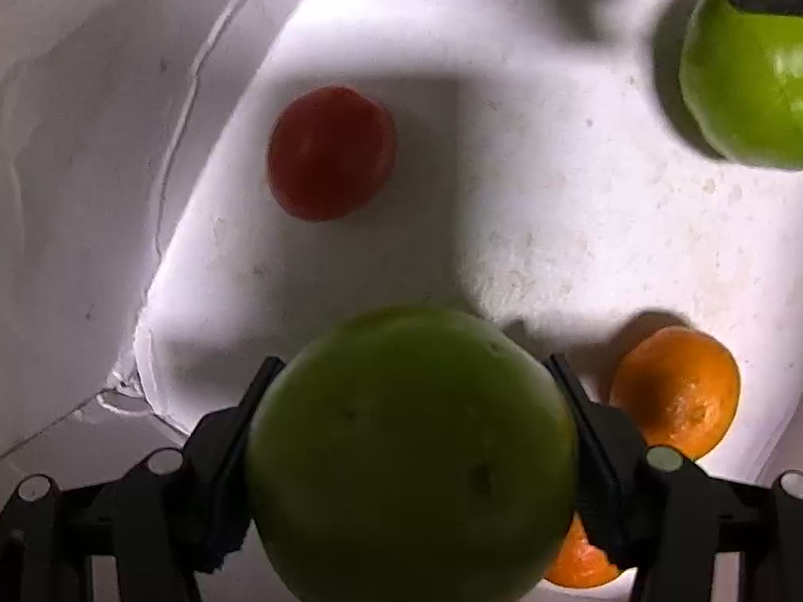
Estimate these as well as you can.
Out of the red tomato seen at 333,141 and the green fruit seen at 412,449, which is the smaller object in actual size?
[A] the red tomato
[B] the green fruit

[A]

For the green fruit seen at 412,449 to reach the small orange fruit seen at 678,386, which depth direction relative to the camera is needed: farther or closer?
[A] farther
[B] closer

[A]

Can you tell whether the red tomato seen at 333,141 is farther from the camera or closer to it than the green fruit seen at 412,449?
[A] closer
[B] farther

[B]

